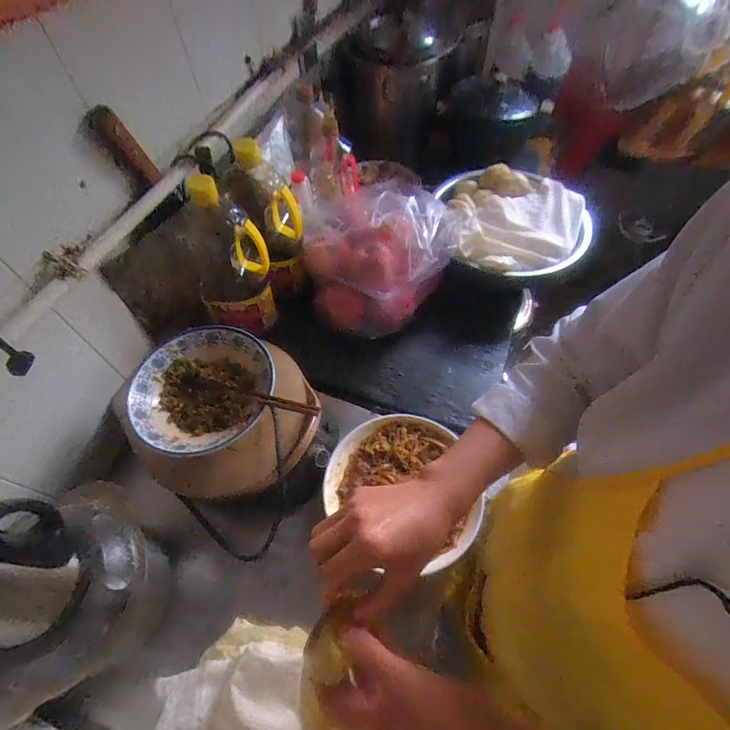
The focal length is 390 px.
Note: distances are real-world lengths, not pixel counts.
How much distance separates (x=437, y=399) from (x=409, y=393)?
0.179 feet

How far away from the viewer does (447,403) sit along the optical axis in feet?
2.456

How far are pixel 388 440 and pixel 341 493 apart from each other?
11.9cm

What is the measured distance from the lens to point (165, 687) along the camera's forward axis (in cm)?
51.5

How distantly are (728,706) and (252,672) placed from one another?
0.461m

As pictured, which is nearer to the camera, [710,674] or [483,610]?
[710,674]

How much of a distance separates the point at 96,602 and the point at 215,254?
1.669 ft

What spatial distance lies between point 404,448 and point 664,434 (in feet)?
1.460

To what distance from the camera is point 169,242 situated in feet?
2.058

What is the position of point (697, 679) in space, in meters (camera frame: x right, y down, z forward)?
(0.180, 0.171, 0.214)

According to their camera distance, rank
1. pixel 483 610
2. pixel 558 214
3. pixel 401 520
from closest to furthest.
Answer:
pixel 401 520 → pixel 483 610 → pixel 558 214

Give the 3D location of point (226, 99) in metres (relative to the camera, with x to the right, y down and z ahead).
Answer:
(-0.245, -0.467, 0.695)

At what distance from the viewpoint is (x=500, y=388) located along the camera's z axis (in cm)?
43.1

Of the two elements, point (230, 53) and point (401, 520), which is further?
point (230, 53)

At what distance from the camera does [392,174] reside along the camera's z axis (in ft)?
3.330

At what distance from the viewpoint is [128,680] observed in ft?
1.894

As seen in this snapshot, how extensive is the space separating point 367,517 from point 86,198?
539mm

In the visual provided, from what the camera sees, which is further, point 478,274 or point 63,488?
point 478,274

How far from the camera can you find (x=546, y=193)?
89.1cm

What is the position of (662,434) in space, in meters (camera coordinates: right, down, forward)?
(0.201, 0.047, 0.266)

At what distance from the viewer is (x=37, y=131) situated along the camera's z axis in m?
0.456

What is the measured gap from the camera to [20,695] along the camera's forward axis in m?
0.419

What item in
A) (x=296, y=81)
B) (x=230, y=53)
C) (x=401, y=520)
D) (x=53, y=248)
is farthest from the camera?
(x=296, y=81)
